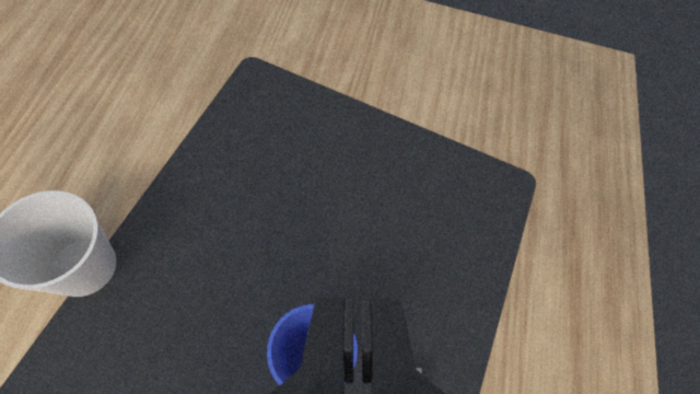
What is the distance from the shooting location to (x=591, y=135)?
0.606 m

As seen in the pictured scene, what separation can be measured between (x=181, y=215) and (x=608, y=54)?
64.7 cm

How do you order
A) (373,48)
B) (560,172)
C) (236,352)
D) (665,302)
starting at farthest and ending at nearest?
(665,302)
(373,48)
(560,172)
(236,352)

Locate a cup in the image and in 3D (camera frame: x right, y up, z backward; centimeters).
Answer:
(54, 245), at (-29.6, -4.9, -45.0)

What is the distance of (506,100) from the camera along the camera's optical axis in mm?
616

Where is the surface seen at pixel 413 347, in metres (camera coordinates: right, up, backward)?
(0.066, -0.154, -0.461)

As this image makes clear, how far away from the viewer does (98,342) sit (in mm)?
432

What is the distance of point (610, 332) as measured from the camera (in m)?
0.491

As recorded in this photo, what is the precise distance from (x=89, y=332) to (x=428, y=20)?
1.922 ft

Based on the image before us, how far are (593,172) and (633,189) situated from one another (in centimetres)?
5.4

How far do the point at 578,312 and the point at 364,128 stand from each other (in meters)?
0.325

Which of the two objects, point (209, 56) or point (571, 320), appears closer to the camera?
point (571, 320)

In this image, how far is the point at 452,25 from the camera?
2.188 ft

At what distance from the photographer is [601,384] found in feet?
1.527

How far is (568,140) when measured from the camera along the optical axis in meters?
0.598

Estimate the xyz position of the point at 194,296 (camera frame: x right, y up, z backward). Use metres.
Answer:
(-0.159, -0.101, -0.460)

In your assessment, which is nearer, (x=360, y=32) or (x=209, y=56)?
(x=209, y=56)

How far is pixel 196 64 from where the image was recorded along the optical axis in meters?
0.587
